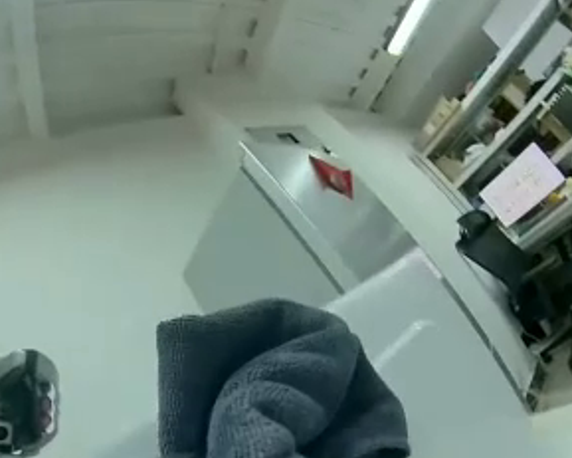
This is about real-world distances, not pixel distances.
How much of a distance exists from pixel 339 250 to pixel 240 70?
201.0 cm

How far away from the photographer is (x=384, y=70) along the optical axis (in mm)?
2952

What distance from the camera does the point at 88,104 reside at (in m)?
1.56

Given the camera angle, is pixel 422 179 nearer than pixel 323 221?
No

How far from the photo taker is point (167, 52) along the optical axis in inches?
66.87

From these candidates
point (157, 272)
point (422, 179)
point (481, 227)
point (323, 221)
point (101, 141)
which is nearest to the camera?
point (323, 221)

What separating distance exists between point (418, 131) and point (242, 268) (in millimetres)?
3417

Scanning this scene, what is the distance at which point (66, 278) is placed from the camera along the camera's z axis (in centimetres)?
92.5

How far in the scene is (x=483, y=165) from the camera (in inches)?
96.45

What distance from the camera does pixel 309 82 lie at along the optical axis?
268.3cm

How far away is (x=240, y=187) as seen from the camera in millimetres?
754

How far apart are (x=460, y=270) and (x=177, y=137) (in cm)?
184.1

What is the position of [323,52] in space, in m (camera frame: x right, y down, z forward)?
(0.334, -1.496, 2.496)

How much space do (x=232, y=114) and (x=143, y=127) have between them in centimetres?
54.0

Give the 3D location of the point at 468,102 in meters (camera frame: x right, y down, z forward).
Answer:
(1.477, -1.088, 2.322)

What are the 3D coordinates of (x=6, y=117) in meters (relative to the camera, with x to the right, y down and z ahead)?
(-1.446, -0.705, 1.231)

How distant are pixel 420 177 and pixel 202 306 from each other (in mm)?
2231

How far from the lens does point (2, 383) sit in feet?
0.67

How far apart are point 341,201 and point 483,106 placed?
265.1 cm

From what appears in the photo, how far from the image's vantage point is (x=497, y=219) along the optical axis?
2187 millimetres

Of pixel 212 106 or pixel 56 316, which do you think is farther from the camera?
pixel 212 106

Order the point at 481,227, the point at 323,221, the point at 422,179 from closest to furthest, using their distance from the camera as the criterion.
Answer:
1. the point at 323,221
2. the point at 481,227
3. the point at 422,179

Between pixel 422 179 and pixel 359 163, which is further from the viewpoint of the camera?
pixel 422 179
